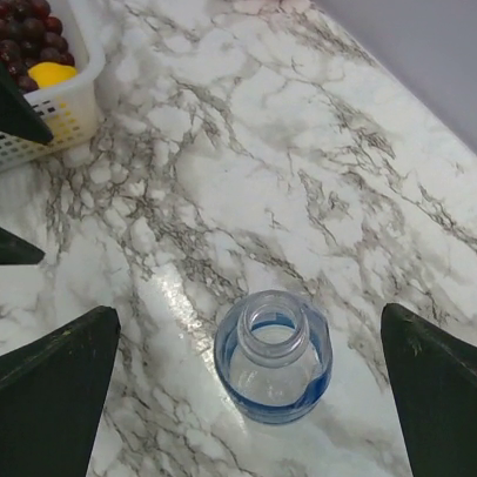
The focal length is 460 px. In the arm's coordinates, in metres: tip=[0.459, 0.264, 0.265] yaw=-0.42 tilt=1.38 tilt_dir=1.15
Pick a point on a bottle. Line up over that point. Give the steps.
Bottle: pixel (271, 342)
Spot straight below the gripper: (251, 371)
Gap right in the image ~ 0.009 m
Gap up in the image ~ 0.009 m
Image right, in the arm's axes = (cos(yaw), sin(yaw)) = (cos(-0.42), sin(-0.42)) = (0.913, -0.408)
Image up, in the arm's axes = (-sin(yaw), cos(yaw)) = (0.408, 0.913)
Move = gap right * image right + gap up * image up = 0.009 * (0.913, -0.408) + 0.009 * (0.408, 0.913) = (0.012, 0.005) m
New position = tip + move = (0.459, 0.264) + (0.012, 0.005) = (0.471, 0.269) m
Distance to move = sqrt(0.012**2 + 0.005**2) = 0.013 m
Lined up already (within 0.02 m)? 0.013 < 0.02, so yes
